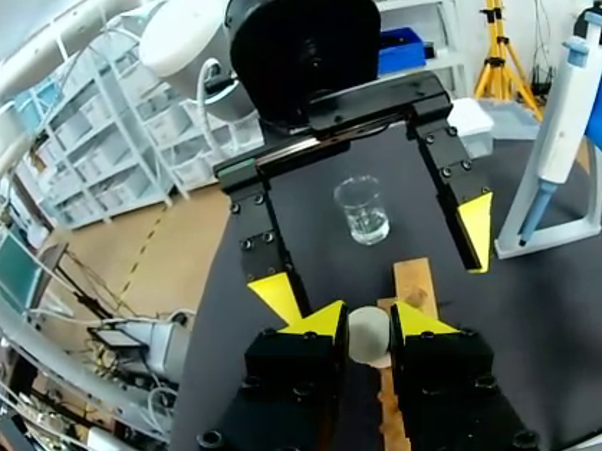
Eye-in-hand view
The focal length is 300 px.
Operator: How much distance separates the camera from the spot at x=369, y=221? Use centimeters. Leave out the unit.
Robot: 40.8
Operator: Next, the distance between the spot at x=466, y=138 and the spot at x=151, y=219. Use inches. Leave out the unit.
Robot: 107.6
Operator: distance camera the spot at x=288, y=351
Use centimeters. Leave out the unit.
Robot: 8.2
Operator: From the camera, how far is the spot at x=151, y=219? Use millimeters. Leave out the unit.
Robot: 2595
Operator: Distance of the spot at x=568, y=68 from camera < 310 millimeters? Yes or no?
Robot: Yes
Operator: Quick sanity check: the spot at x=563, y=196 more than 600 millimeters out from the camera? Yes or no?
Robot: No
